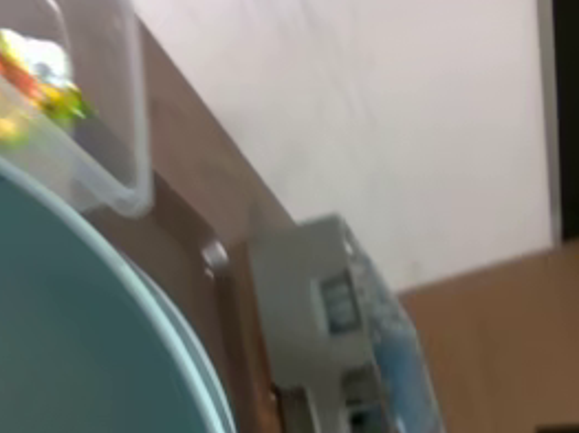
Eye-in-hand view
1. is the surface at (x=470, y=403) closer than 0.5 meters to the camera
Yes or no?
No
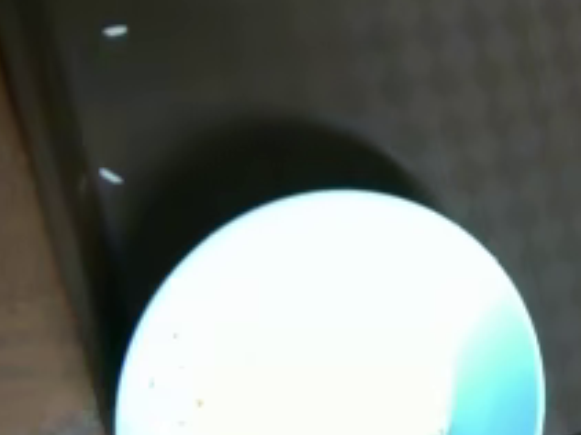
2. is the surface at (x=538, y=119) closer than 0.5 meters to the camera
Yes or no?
Yes
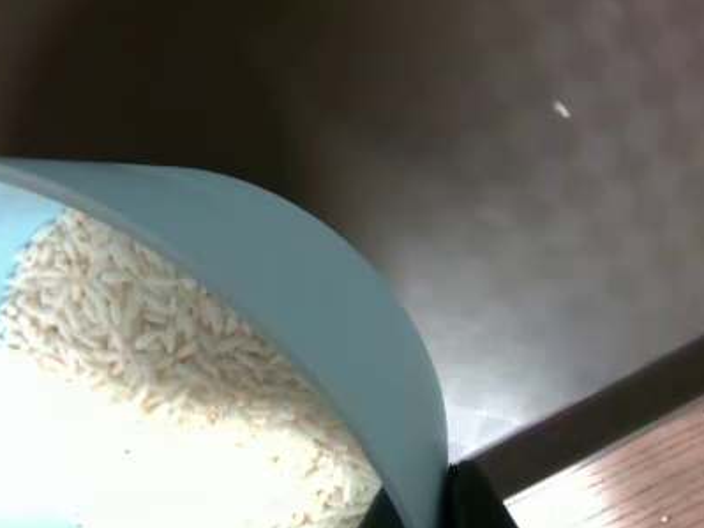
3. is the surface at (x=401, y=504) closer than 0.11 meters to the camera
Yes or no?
Yes
